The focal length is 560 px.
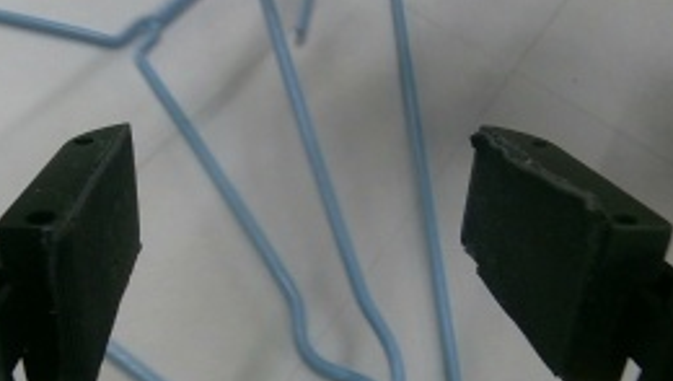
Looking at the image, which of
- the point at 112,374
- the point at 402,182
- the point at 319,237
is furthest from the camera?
the point at 402,182

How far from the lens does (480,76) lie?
10.53 inches

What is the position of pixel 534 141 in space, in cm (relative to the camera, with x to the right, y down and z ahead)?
(3.6, -0.9, 10.9)

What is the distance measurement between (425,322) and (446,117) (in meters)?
0.09

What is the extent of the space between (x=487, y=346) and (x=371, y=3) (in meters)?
0.17

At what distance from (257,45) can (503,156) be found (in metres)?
0.17

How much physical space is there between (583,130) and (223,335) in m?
0.18

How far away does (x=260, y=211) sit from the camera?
20.9 cm

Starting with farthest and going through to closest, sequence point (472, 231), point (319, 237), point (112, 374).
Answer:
1. point (319, 237)
2. point (112, 374)
3. point (472, 231)

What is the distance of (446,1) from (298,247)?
15.8cm

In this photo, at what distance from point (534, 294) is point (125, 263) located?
7.1 cm

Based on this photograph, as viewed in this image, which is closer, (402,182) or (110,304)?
(110,304)

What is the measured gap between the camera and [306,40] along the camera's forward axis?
25.8 centimetres

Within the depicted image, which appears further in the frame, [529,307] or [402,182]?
[402,182]

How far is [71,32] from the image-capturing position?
233 millimetres

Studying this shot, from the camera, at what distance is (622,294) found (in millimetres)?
84

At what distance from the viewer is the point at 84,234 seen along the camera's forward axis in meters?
0.08

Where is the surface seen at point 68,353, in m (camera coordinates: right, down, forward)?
(-0.039, 0.024, 0.076)

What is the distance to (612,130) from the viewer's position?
26.6 cm

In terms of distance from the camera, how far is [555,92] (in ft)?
0.89

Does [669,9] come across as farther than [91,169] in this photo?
Yes

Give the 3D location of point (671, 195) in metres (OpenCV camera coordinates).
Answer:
(0.139, 0.003, 0.253)

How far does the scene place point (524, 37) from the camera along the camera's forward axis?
0.941 ft
